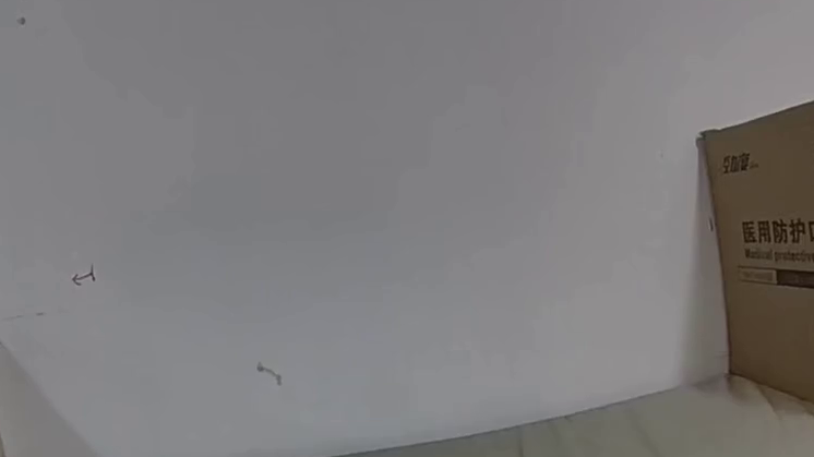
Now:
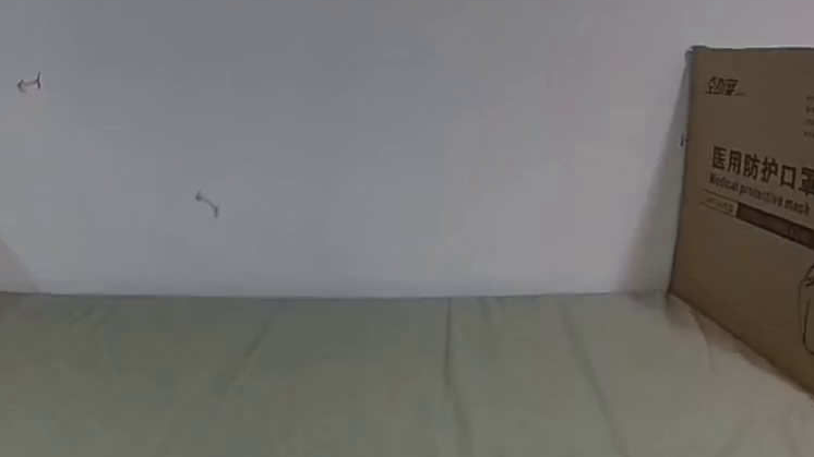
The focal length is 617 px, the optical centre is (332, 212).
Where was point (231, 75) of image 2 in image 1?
[275, 248]
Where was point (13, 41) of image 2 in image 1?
[63, 239]
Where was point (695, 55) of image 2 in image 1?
[705, 141]
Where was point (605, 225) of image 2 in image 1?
[655, 324]
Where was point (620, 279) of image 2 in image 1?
[680, 374]
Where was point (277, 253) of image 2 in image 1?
[344, 411]
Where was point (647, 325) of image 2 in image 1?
[714, 409]
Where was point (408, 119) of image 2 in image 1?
[448, 262]
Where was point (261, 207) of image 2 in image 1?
[321, 369]
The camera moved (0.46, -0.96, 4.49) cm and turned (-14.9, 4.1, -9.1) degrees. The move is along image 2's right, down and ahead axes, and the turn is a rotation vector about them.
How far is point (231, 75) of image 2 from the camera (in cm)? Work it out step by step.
Same point in image 1: (275, 248)
Lens distortion: small
Without the rotation = (275, 248) rotated by (14.9, -4.1, 9.1) degrees = (236, 72)
Parallax in x = 236 - 231 = 5 px, too small to triangulate
Depth: about 104.3 cm
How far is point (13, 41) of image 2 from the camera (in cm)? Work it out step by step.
Same point in image 1: (63, 239)
Lens distortion: too large to triangulate
Depth: about 100.8 cm
